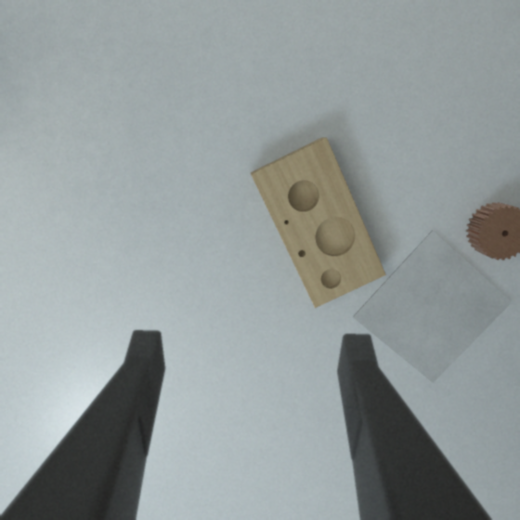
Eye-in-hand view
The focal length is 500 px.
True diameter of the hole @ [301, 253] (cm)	0.7
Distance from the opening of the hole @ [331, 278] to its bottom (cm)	0.7
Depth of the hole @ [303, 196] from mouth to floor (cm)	1.2
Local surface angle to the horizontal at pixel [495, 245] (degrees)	0
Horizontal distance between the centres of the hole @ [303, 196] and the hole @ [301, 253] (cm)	4.9
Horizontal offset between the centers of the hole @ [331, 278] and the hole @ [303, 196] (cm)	7.6
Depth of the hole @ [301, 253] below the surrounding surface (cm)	0.8
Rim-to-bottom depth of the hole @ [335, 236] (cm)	0.7
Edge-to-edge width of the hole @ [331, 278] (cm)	1.8
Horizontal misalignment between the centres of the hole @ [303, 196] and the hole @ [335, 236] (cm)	4.4
